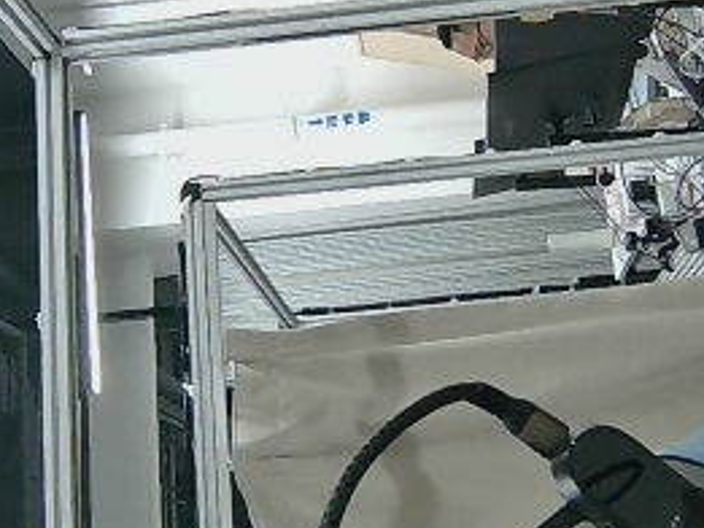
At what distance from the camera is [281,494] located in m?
1.891

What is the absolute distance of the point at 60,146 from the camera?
56.16 inches

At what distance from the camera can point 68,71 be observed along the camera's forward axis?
57.22 inches

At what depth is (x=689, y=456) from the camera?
462 millimetres

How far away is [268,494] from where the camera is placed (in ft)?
6.210

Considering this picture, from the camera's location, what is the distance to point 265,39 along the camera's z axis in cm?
140.3

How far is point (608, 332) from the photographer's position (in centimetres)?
189.4

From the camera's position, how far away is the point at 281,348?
6.346ft

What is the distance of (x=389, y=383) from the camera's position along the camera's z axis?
190.5 centimetres
